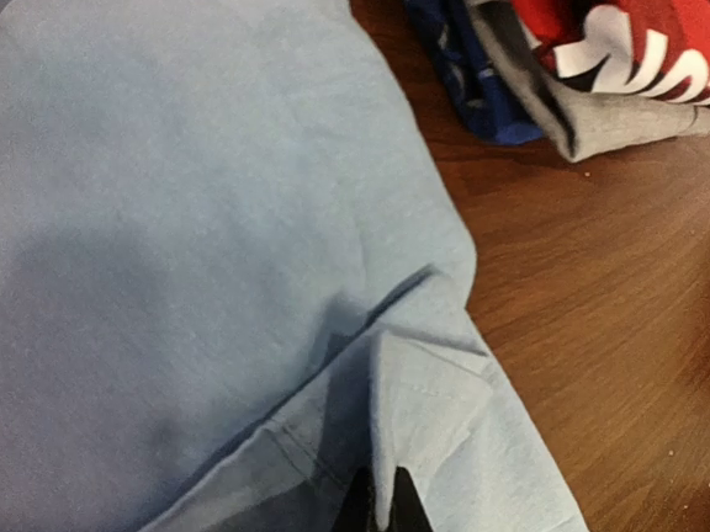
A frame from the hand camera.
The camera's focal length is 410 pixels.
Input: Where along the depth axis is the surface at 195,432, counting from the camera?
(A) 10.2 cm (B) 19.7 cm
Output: (A)
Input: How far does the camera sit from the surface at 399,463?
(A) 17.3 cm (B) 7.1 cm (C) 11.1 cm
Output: (C)
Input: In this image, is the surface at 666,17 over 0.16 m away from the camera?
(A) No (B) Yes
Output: (A)
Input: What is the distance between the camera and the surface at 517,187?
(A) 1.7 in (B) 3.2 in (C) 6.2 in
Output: (C)
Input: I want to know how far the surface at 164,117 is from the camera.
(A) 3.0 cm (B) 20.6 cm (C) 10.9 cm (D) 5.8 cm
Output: (C)
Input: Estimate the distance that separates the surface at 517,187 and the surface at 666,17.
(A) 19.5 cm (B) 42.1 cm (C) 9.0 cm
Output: (C)
